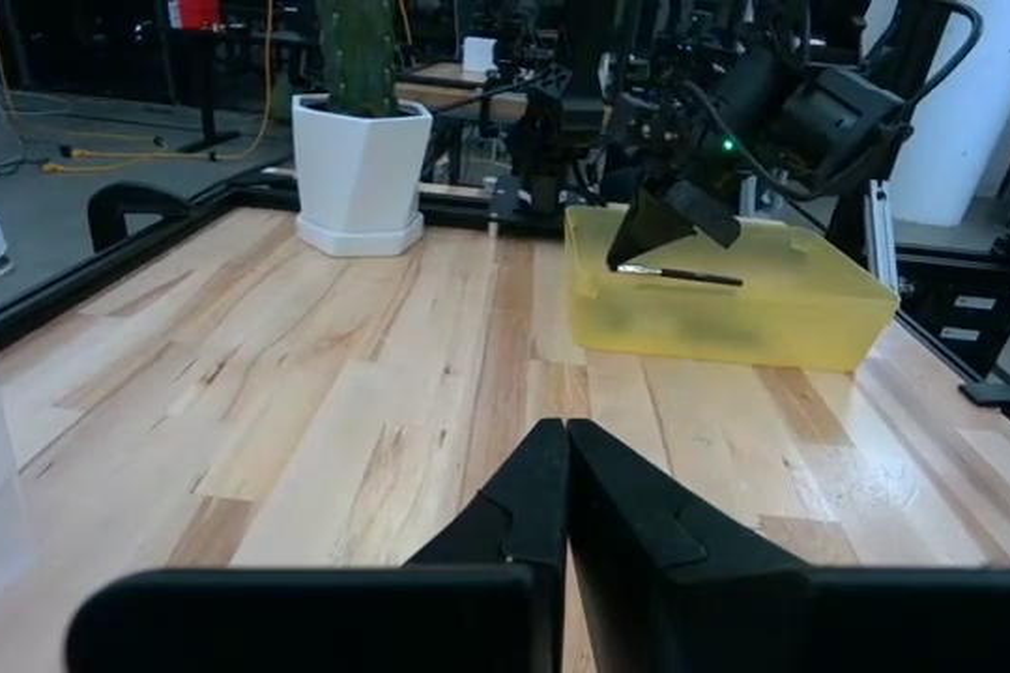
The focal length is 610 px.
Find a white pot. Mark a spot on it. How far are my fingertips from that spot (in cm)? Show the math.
Where the fingertips would meet: pixel (572, 448), depth ≈ 11.0 cm
White pot: pixel (360, 156), depth ≈ 56.0 cm
Ahead = object depth - fingertip depth = 56.0 - 11.0 = 45.0 cm
Right of the fingertips ≈ -15.5 cm
Down from the fingertips ≈ -19.2 cm
Total distance = √(ahead² + right² + down²) = √(45.0² + (-15.5)² + (-19.2)²) = 51.3 cm
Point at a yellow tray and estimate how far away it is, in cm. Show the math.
Location: (805, 318)
Edges: (569, 276), (897, 304)
Size in pixels = √((897 - 569)² + (304 - 276)²) = 329 px
True size ≈ 25.1 cm
Distance = focal length · true size / size in pixels = 610 · 25.1 / 329 = 46.5 cm
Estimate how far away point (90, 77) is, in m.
4.51
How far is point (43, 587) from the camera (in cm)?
25.6
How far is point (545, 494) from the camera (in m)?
0.07
